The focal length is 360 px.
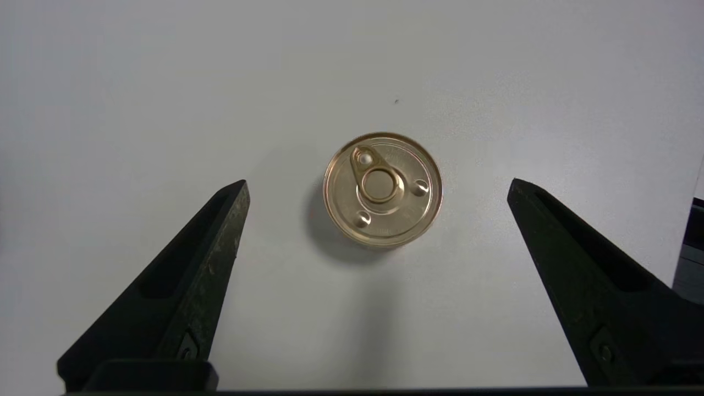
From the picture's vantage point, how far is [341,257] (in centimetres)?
22.5

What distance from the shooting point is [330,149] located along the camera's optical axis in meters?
0.242

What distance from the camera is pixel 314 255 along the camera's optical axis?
226 mm

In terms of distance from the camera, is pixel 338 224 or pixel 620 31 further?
pixel 620 31

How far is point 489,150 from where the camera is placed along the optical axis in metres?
0.233

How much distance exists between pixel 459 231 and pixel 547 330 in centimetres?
7.5

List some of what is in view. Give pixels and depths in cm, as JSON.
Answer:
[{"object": "tin", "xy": [383, 189], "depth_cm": 19.8}]

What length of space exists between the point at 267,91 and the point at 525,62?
184mm

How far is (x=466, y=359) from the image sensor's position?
8.07 inches

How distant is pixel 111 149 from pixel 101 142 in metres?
0.011

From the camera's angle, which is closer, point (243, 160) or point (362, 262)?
point (362, 262)

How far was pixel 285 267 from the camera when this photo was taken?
0.741 feet

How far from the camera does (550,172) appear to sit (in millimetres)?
226

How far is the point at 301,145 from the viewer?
244 mm

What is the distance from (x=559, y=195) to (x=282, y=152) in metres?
0.183

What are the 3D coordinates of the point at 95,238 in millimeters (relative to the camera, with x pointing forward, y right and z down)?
(240, -175, 26)

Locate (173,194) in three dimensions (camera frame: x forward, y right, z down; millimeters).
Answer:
(243, -122, -4)
